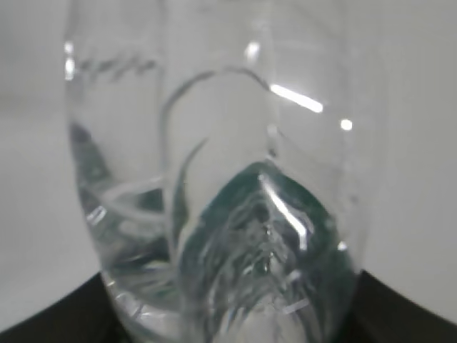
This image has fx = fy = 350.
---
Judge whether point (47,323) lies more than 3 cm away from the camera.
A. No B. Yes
B. Yes
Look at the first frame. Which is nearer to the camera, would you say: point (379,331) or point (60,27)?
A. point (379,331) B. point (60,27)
A. point (379,331)
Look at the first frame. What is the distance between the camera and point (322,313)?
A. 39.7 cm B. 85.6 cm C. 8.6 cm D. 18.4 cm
C. 8.6 cm
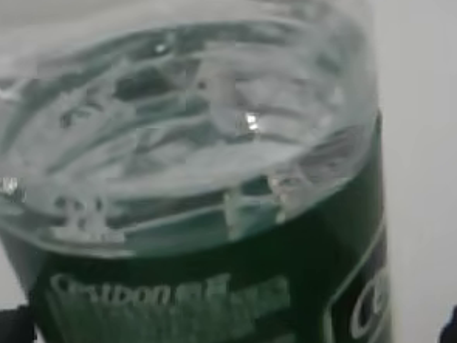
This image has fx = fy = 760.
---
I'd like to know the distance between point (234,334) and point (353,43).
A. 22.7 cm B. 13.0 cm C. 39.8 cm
A. 22.7 cm
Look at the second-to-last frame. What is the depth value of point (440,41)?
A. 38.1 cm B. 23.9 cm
A. 38.1 cm
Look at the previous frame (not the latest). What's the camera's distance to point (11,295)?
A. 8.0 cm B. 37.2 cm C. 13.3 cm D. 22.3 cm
D. 22.3 cm
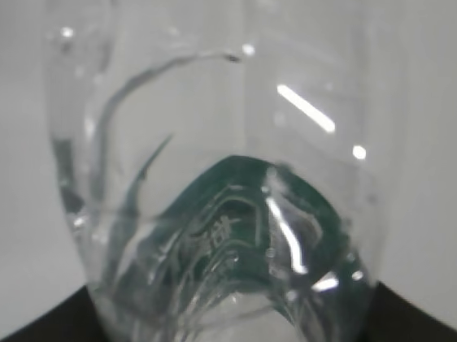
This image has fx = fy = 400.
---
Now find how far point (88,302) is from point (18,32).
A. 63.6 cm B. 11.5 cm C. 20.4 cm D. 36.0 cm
C. 20.4 cm
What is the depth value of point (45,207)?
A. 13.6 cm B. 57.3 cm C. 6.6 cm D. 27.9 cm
D. 27.9 cm
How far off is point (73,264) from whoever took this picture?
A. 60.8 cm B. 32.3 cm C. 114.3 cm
B. 32.3 cm
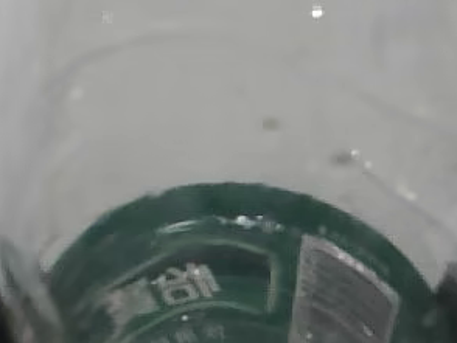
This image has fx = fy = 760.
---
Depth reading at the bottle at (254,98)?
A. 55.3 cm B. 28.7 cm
B. 28.7 cm
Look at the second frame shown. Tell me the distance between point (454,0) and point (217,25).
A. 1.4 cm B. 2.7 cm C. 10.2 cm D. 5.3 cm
C. 10.2 cm
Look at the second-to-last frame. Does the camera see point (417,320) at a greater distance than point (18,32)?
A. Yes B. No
B. No
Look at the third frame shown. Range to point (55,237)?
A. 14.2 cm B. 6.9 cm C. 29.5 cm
C. 29.5 cm
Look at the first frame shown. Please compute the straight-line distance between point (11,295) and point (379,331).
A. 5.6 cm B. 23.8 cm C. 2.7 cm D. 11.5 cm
B. 23.8 cm
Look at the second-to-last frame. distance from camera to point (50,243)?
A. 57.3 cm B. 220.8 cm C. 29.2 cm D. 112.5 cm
C. 29.2 cm
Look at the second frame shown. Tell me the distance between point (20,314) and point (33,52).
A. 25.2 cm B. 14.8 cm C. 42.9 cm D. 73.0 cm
A. 25.2 cm
